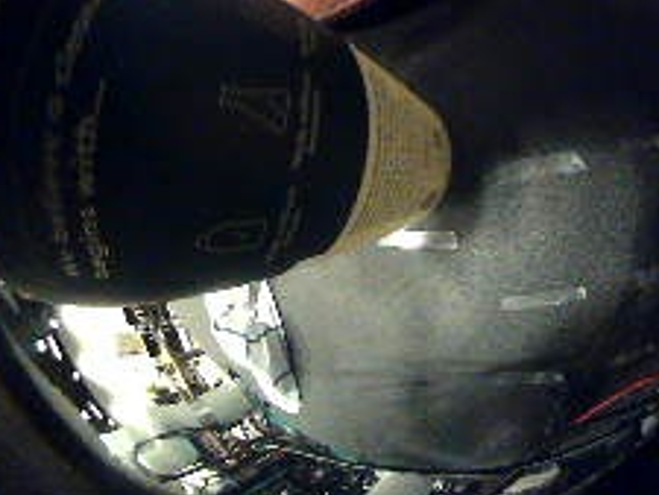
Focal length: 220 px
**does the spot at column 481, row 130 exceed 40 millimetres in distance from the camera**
Yes.

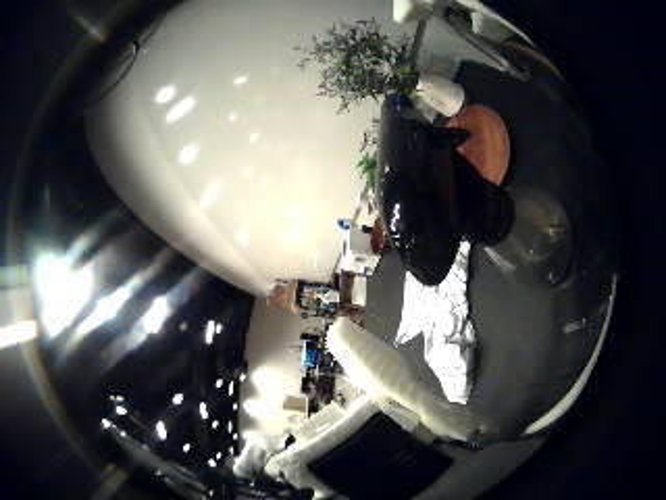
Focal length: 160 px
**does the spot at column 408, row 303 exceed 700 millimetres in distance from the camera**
No.

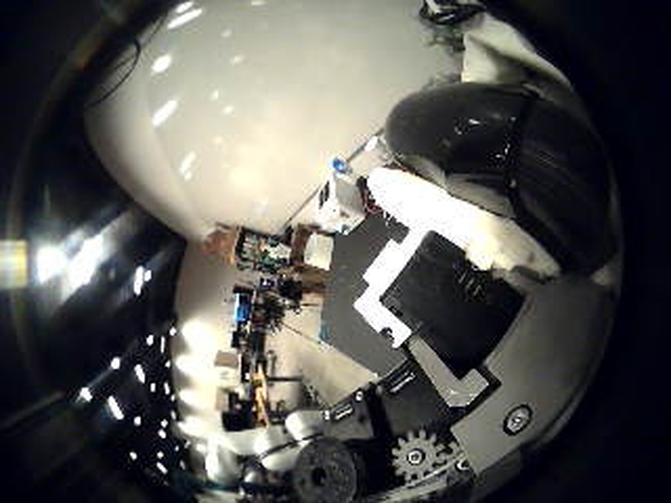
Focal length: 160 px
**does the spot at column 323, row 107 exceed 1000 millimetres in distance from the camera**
No.

